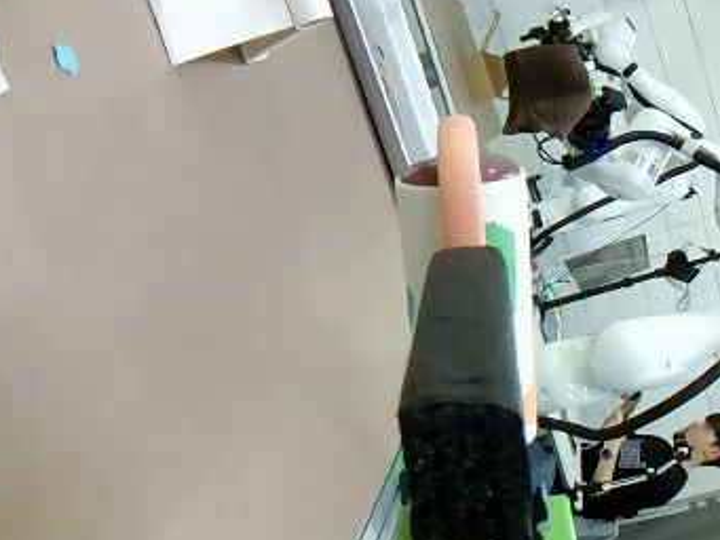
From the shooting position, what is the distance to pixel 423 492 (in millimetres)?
109

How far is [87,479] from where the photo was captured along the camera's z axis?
30.2 centimetres

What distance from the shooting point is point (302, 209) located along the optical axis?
617 mm

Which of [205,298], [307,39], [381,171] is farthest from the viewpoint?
[381,171]

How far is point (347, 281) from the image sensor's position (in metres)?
0.670

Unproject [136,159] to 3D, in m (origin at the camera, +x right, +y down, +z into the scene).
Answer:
(-0.125, -0.063, 0.410)

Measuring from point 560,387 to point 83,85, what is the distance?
0.930 metres

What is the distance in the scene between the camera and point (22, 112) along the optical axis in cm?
32.8

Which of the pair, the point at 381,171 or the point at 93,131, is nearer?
the point at 93,131

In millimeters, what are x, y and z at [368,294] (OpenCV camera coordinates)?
(7, 22, 717)

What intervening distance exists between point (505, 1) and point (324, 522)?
13.781ft

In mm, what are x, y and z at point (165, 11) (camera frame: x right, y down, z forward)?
(-128, -167, 466)

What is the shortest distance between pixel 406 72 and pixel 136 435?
914mm

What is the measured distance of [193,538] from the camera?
356 mm

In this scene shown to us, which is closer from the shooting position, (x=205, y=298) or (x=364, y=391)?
(x=205, y=298)

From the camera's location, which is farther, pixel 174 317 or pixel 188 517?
pixel 174 317

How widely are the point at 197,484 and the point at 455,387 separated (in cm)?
29.9

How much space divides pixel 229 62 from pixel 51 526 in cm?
37.9

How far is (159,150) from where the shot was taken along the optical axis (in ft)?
1.423

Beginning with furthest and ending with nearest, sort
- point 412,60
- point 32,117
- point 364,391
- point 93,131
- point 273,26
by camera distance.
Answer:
point 412,60 > point 364,391 > point 273,26 > point 93,131 > point 32,117

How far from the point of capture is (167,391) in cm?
37.8

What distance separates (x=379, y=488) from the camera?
0.601m

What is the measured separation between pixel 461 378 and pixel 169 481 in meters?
0.280
